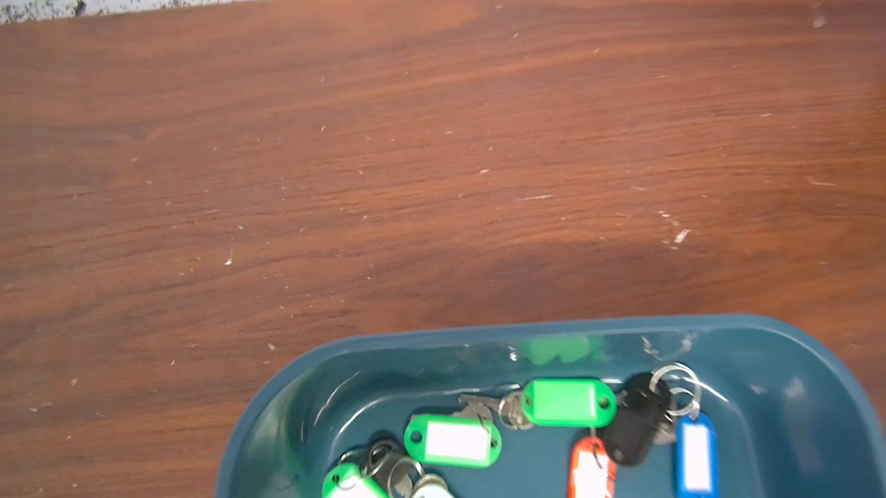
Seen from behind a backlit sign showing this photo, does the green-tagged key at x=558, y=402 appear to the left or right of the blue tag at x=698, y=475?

right

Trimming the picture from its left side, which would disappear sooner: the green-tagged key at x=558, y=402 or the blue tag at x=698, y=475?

the green-tagged key

